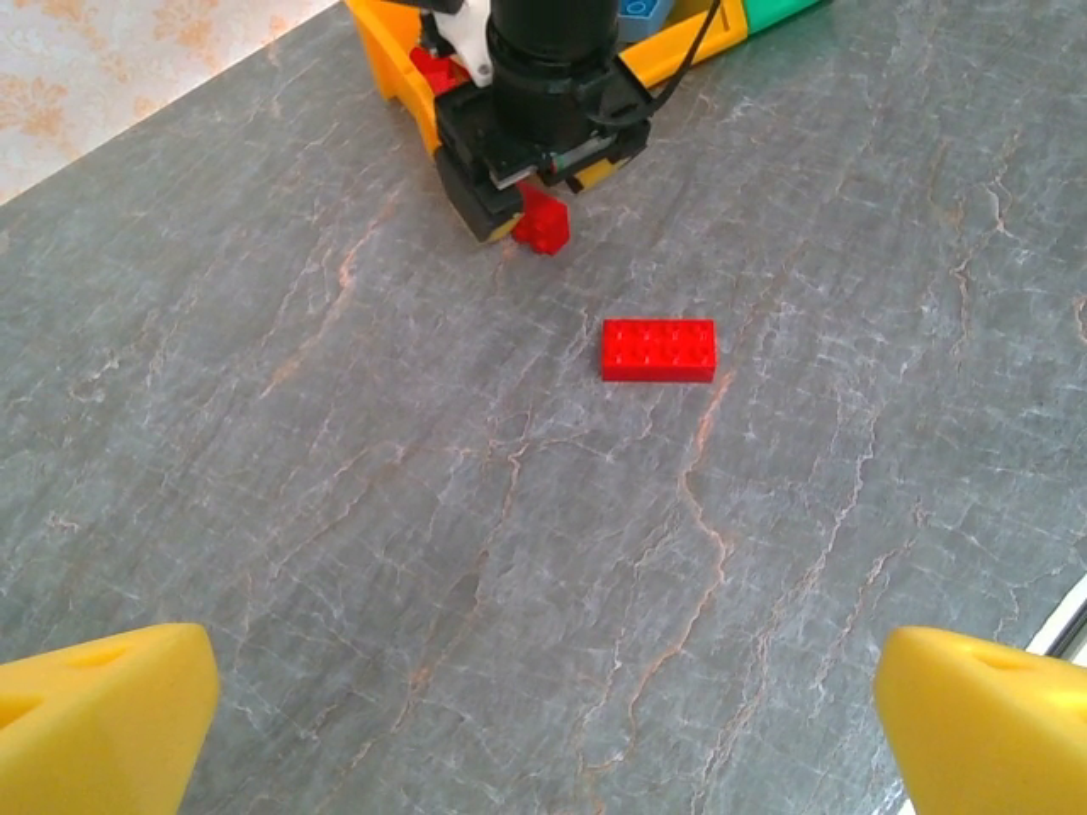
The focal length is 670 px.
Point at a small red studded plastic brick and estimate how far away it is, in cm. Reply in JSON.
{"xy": [642, 348], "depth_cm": 37.8}
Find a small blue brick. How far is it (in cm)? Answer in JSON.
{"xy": [639, 24], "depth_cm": 47.4}
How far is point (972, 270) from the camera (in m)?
0.40
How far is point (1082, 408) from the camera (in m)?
0.35
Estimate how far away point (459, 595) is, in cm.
34.7
